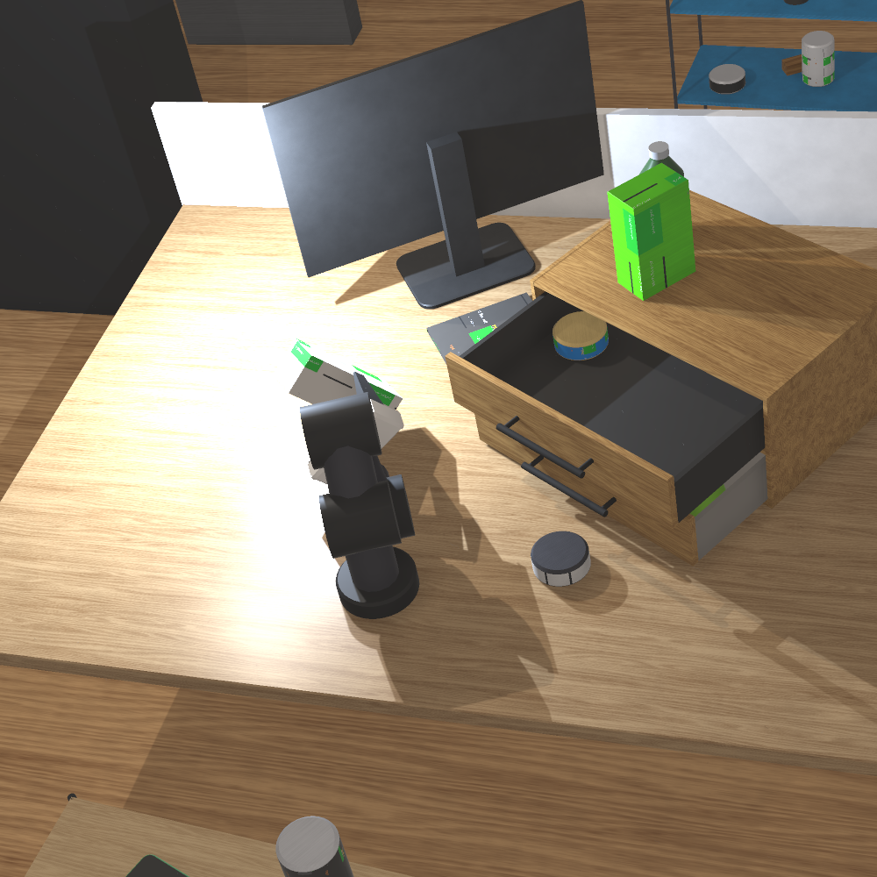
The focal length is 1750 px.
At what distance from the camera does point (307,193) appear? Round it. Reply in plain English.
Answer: In this image, the depth of point (307,193) is roughly 2.9m.
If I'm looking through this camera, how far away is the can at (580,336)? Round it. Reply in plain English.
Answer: The z-distance from the camera to the can at (580,336) is 2.7m.
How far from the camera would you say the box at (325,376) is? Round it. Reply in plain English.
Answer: The z-distance from the camera to the box at (325,376) is 2.7m.
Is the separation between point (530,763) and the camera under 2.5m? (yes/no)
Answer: No
